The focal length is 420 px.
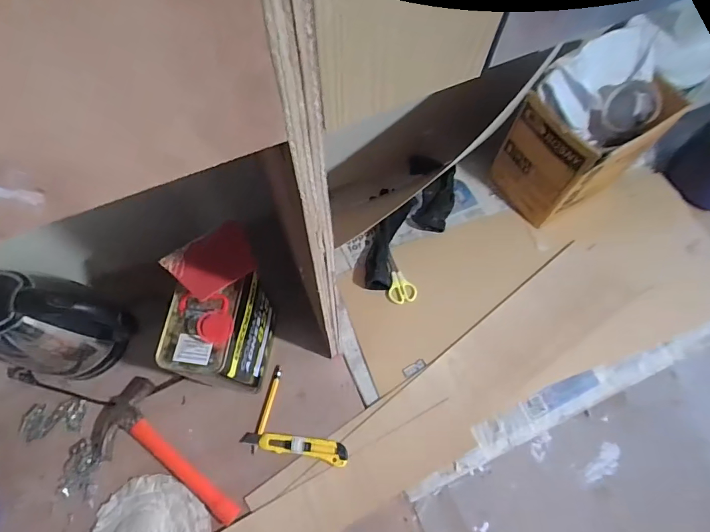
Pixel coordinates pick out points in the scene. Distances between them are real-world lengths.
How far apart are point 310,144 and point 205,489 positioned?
63.4cm

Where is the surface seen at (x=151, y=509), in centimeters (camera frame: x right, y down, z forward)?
(-31.0, 37.1, 63.9)

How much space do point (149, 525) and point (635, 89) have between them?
104.4cm

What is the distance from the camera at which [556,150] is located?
69.0cm

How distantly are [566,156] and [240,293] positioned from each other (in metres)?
0.549

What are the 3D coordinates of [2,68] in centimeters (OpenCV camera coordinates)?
(-11.2, -6.3, 13.2)

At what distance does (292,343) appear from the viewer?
74.5cm

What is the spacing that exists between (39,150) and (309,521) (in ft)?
2.129

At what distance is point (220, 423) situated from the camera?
27.54 inches

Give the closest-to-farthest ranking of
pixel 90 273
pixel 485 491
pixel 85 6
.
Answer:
pixel 85 6, pixel 90 273, pixel 485 491

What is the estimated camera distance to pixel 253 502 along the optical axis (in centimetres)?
64.6

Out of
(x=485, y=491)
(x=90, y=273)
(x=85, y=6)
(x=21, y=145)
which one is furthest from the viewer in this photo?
(x=485, y=491)

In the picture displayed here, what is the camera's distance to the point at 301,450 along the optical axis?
2.193 feet

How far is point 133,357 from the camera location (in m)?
0.739

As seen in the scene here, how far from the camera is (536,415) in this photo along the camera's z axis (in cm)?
69.6

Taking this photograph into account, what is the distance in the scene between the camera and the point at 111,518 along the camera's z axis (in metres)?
0.639

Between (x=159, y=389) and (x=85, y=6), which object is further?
(x=159, y=389)

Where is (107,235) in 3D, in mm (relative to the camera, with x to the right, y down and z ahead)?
(-420, -52, 711)

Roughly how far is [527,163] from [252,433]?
26.29 inches

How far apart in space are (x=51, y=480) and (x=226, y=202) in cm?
52.0

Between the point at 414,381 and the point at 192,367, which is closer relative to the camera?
the point at 192,367

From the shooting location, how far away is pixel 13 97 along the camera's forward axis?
0.460 feet

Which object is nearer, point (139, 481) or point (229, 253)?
point (229, 253)
